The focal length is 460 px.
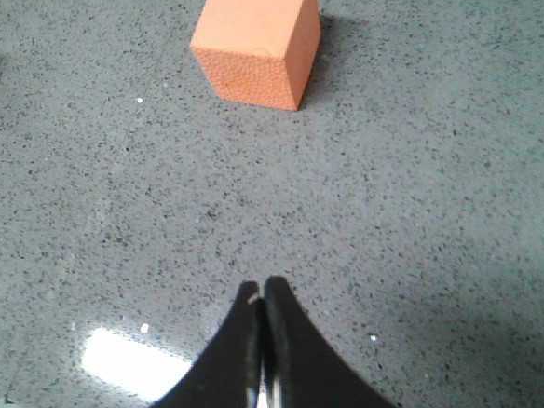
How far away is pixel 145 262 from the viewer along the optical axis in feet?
0.953

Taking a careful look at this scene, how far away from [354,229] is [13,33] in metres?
0.322

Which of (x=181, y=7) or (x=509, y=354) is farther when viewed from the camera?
(x=181, y=7)

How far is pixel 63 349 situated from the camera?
282 millimetres

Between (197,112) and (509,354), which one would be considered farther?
(197,112)

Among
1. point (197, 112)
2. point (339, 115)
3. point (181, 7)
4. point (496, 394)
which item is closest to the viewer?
point (496, 394)

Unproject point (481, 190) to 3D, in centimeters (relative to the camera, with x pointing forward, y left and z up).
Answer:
(26.7, -12.0, 0.8)

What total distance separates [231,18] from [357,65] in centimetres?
9.3

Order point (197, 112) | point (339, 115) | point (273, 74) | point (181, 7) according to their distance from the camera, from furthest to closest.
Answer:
point (181, 7) → point (197, 112) → point (339, 115) → point (273, 74)

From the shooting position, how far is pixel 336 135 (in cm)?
29.4

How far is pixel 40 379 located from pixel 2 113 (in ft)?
0.661

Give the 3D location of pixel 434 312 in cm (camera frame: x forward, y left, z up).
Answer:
(25.2, -8.7, -5.8)

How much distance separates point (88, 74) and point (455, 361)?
1.028 ft

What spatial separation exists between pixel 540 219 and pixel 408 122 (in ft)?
0.299

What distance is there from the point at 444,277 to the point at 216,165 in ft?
0.506

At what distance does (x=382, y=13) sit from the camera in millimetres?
317

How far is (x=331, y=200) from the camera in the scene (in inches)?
11.08

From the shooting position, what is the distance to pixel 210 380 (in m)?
0.072

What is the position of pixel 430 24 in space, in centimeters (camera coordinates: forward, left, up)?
(30.7, -10.6, 12.0)

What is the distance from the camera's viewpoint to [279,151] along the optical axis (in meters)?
0.298

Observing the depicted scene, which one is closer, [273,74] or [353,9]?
[273,74]

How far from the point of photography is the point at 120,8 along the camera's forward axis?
362 millimetres

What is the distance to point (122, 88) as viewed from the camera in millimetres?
337
